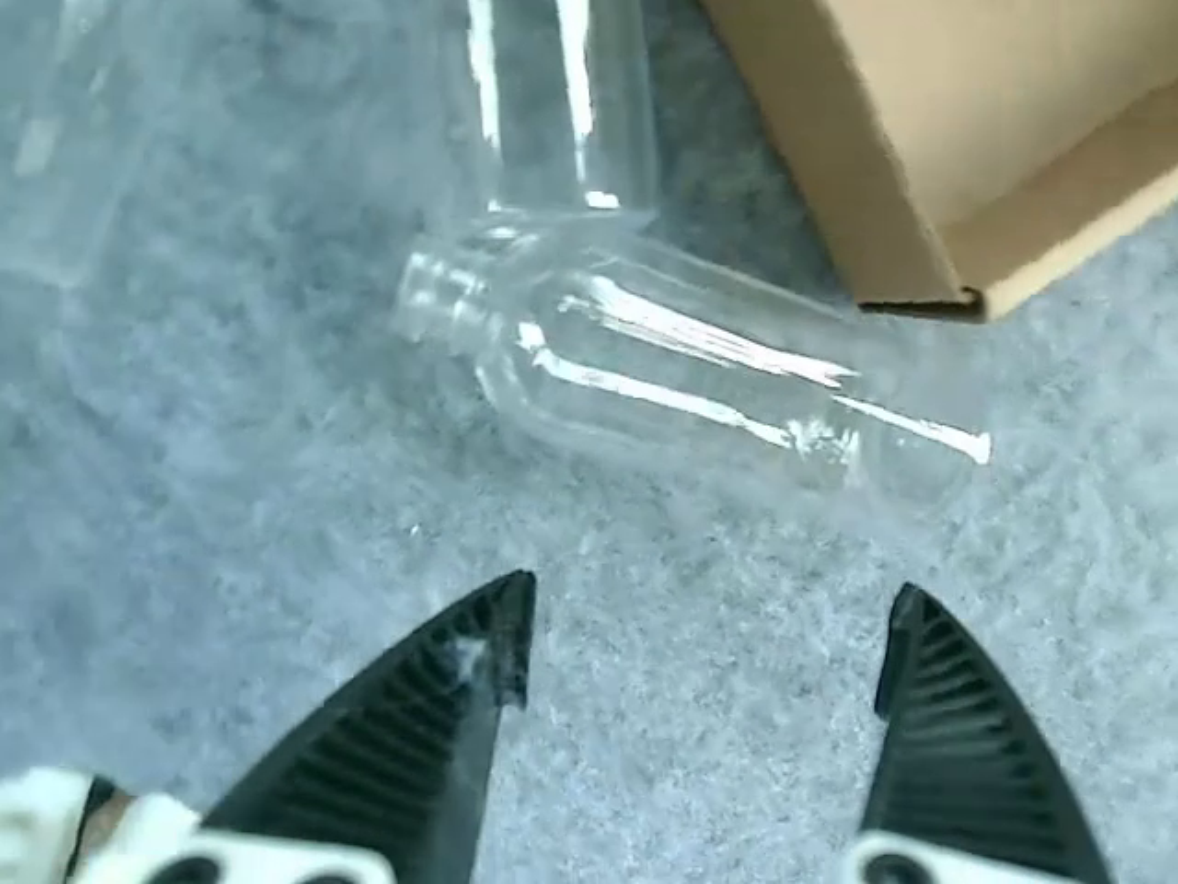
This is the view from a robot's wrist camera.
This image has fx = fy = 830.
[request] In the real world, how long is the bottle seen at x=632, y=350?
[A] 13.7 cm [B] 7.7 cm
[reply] A
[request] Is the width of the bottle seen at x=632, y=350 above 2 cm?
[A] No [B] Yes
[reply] B
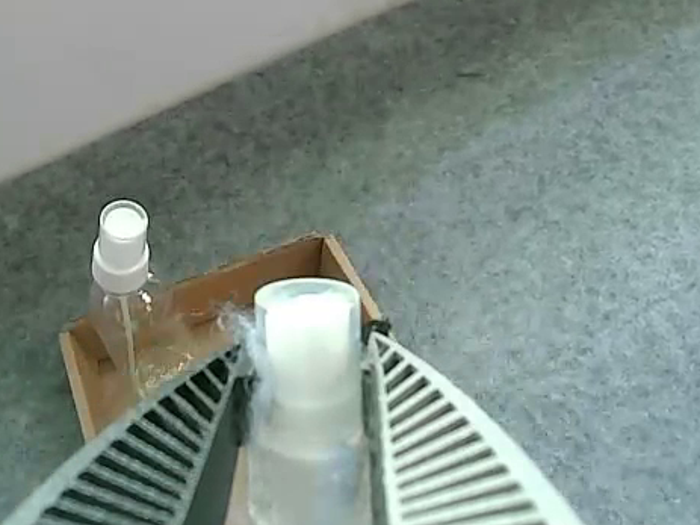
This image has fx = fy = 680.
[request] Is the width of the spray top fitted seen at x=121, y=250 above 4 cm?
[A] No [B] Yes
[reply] A
